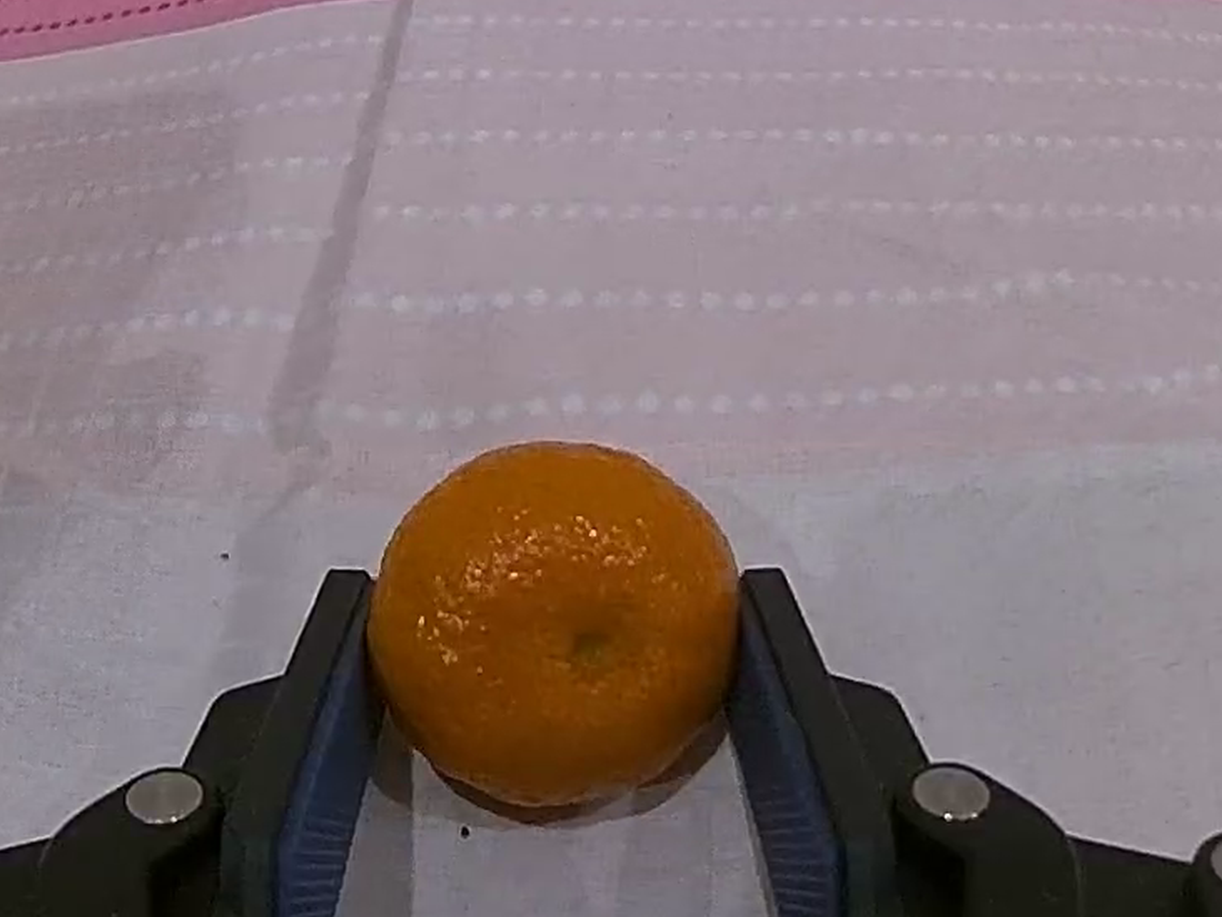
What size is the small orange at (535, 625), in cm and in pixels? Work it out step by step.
Physical size ≈ 3.9 cm
Endpoints: (368, 625), (735, 625)
Size in the image = 735 - 368 = 367 px
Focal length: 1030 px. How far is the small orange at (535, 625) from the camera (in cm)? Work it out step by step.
Distance = focal length · physical size / size in the image = 1030 · 3.9 / 367 = 10.9 cm
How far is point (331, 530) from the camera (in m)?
0.14
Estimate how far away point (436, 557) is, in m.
0.11
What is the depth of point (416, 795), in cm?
11.4
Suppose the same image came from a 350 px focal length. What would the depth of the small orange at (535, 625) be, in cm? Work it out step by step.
Distance = focal length · physical size / size in the image = 350 · 3.9 / 367 = 3.7 cm
